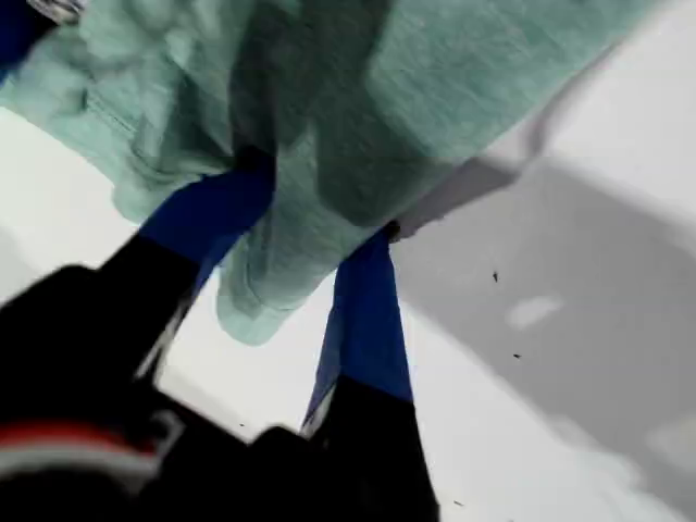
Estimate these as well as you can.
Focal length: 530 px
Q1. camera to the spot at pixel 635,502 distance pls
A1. 17.2 centimetres

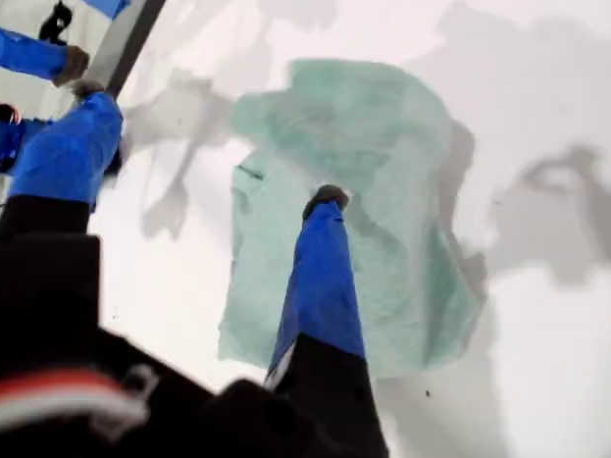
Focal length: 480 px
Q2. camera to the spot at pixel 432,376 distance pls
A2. 29.9 centimetres

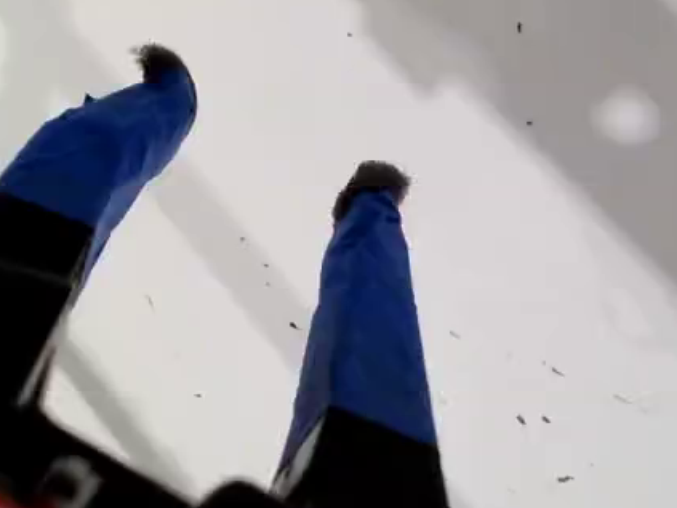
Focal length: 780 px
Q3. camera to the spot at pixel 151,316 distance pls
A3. 36.0 centimetres

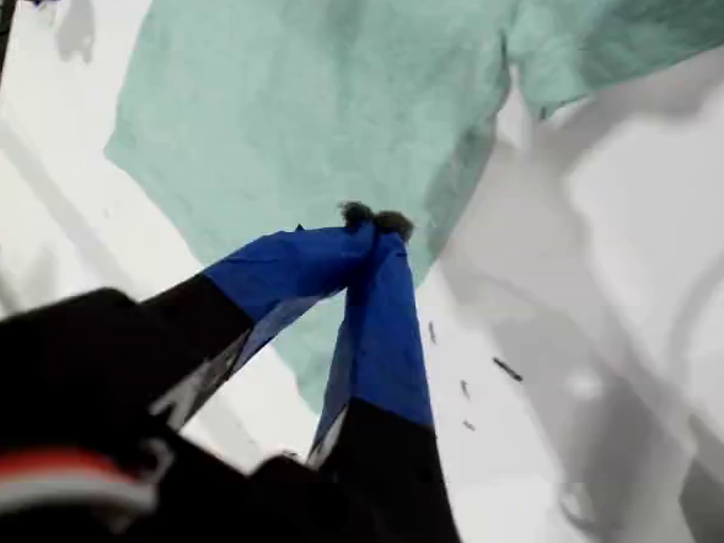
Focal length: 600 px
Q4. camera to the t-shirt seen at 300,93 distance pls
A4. 33.8 centimetres

